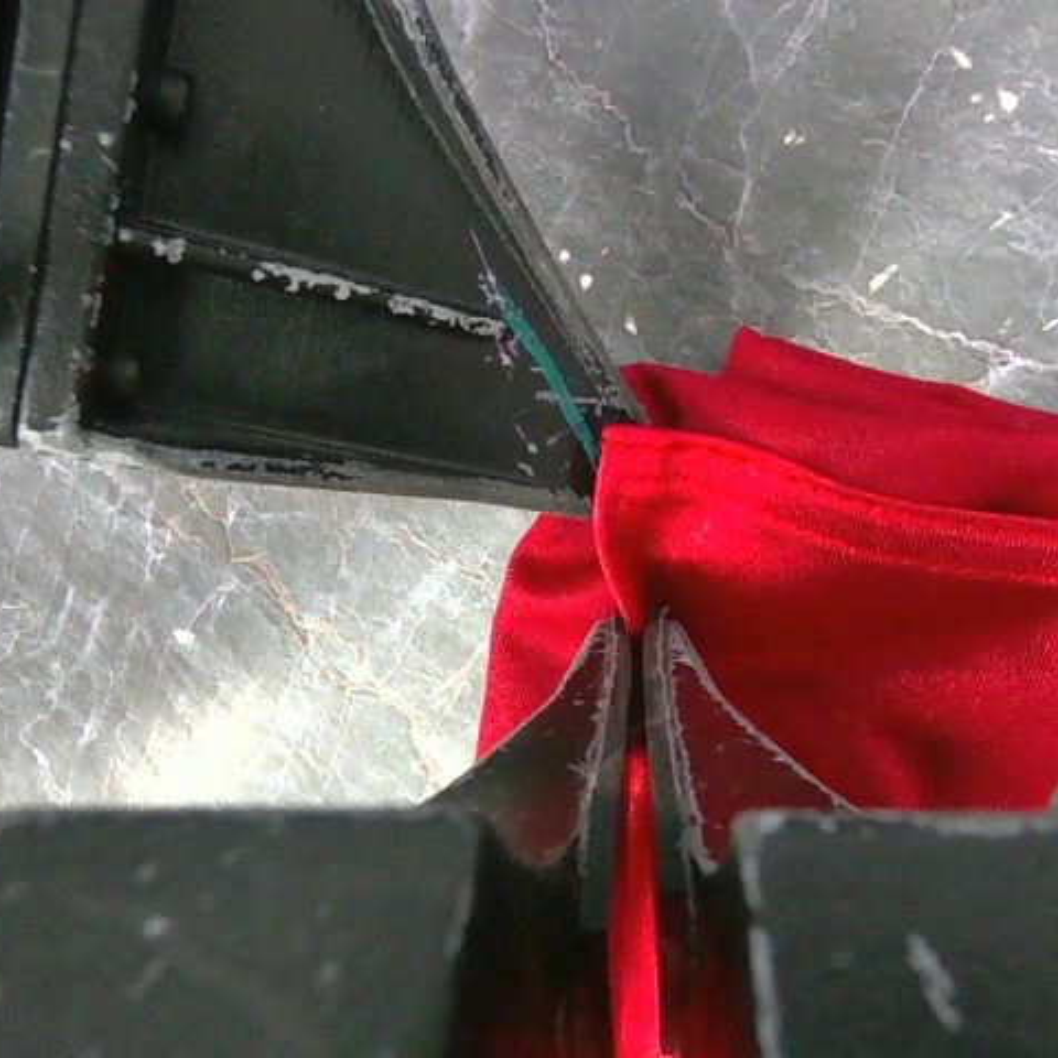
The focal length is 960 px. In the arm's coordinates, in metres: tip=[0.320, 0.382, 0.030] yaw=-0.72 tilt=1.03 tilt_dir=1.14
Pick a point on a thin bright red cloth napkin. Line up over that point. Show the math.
Thin bright red cloth napkin: pixel (878, 530)
Going straight down, the gripper lands at: (689, 635)
Gap right in the picture ≈ 0.036 m
Gap up in the picture ≈ 0.016 m
Picture right, in the arm's axes = (cos(yaw), sin(yaw)) = (cos(-0.72), sin(-0.72)) = (0.752, -0.659)
Picture up, in the arm's axes = (-sin(yaw), cos(yaw)) = (0.659, 0.752)
Move = gap right * picture right + gap up * picture up = 0.036 * (0.752, -0.659) + 0.016 * (0.659, 0.752) = (0.038, -0.012) m
Goal = tip + move = (0.320, 0.382) + (0.038, -0.012) = (0.358, 0.370) m
Length of the move = sqrt(0.038^2 + (-0.012)^2) = 0.040 m
Lined up to begin with (within 0.02 m)? 0.040 >= 0.02, so no
